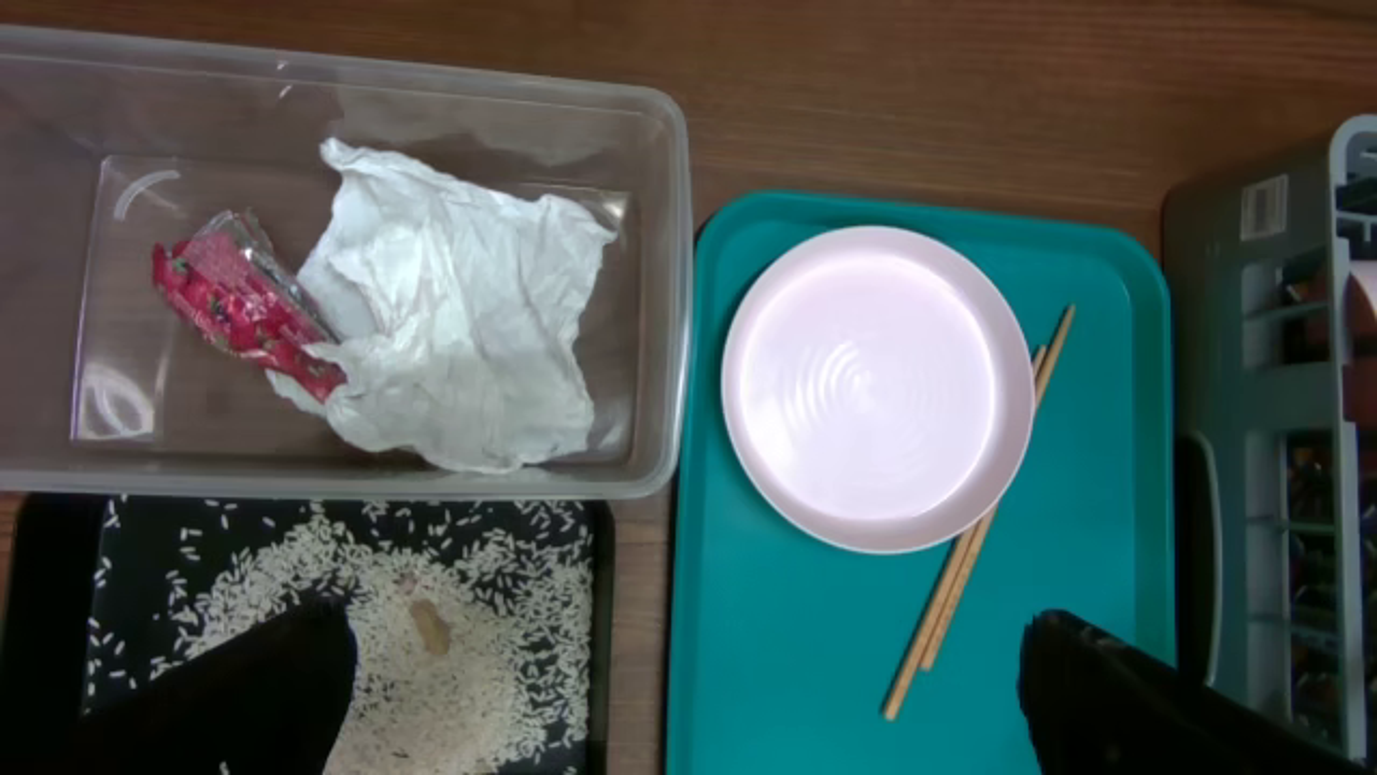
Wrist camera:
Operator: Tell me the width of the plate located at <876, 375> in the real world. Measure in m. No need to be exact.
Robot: 0.19 meters or so.
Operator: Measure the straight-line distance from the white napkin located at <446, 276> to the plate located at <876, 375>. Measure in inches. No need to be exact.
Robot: About 10 inches apart.
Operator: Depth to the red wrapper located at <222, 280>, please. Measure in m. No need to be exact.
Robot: I'd estimate 0.34 meters.
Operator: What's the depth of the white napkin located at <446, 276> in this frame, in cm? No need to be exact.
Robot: 37 centimeters, roughly.
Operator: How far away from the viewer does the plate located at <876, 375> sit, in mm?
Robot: It's about 418 millimeters away.
